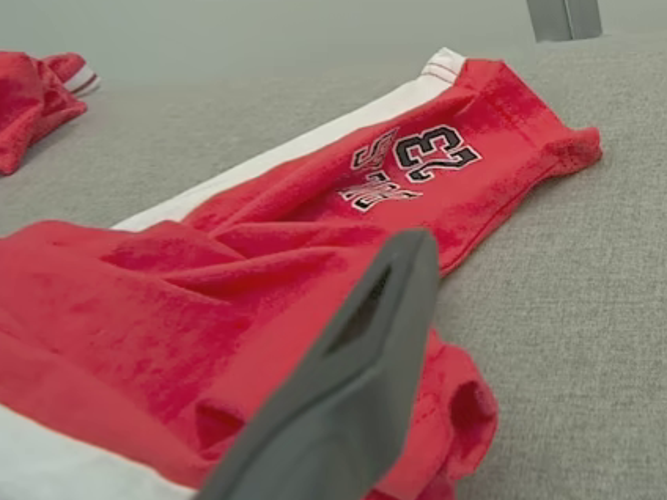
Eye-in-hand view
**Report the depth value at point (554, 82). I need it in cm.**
About 39.0 centimeters.

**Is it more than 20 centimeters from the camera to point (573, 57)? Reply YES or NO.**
YES.

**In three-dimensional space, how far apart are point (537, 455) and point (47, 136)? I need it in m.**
About 0.438 meters.

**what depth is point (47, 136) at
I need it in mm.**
About 561 millimeters.

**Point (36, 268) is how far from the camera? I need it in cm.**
About 28.2 centimeters.

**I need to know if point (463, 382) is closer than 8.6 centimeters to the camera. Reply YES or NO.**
NO.

